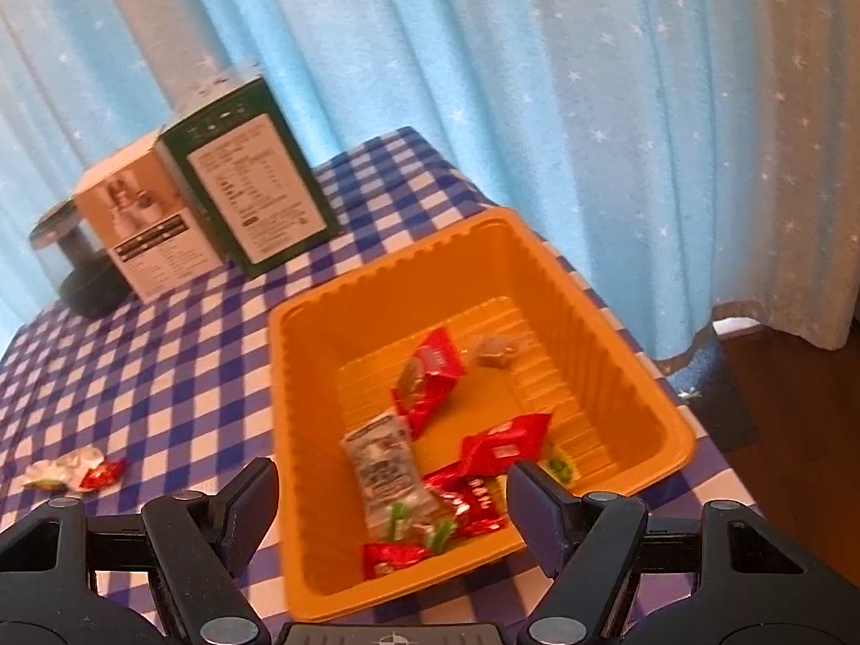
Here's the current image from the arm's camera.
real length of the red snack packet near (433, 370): 0.06 meters
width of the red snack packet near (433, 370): 0.04 meters
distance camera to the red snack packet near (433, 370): 0.37 meters
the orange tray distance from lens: 0.45 meters
